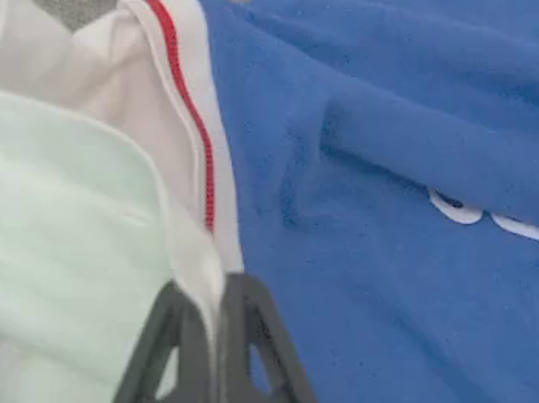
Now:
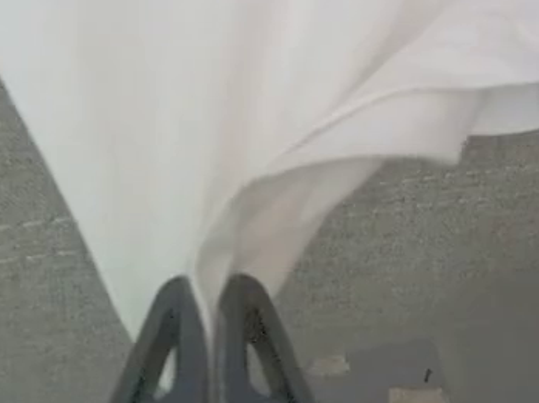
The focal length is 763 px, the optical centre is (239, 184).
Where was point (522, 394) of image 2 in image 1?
out of view
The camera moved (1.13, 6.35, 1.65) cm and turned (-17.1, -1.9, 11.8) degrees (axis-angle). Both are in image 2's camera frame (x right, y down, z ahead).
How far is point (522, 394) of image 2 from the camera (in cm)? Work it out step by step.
In image 1: out of view, so can't triangulate
Depth by eye ≈ 49.6 cm
